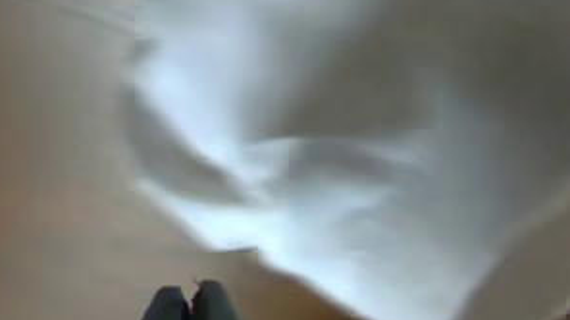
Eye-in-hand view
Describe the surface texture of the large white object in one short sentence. It looks soft and crumpled, with blurry folds and shadows.
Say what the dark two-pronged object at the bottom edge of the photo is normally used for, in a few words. Gripping and picking things up.
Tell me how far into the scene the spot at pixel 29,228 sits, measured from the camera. 0.273 metres
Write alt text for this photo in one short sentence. A blurry close-up of a crumpled white, cloth-like item above a brownish surface, with dark gripper tips at the bottom.
